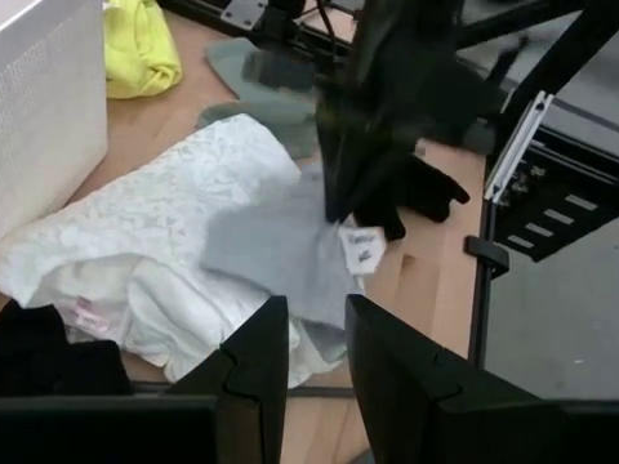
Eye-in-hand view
Depth of pixel x=595, y=44 from the viewer? (in millimeters)
520
Estimate the distance between the camera and pixel x=381, y=141. (in millimeters)
284
How far from pixel x=317, y=21 is pixel x=176, y=339? (in millimeters)
578
Say which is more distant from the camera: pixel x=569, y=151 or pixel x=361, y=199.
pixel x=569, y=151
What depth does the camera see pixel x=176, y=339 at? (in millimeters)
313
I need the actual distance from pixel x=361, y=199 to pixel x=569, y=151, not the on-screen one. (in millimeters)
541
is pixel x=164, y=324 nearer to camera compared to pixel x=317, y=21
Yes or no?
Yes
In the actual world, pixel x=164, y=324 is how far from pixel x=595, y=44? (in millimeters)
573
